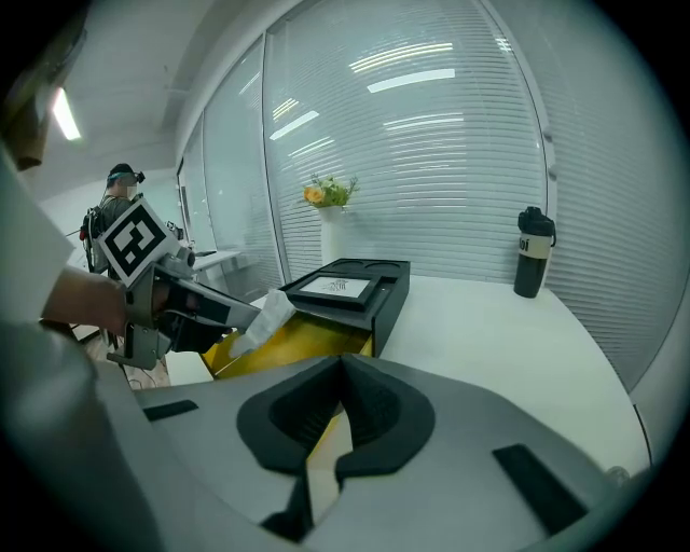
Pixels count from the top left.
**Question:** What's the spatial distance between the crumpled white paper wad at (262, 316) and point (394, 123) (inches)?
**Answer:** approx. 23.9 in

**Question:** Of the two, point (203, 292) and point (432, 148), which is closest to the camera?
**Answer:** point (203, 292)

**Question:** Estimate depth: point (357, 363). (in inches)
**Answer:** approx. 3.5 in

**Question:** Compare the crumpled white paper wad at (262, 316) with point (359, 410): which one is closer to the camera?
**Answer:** point (359, 410)

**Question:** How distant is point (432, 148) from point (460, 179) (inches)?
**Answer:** approx. 4.7 in

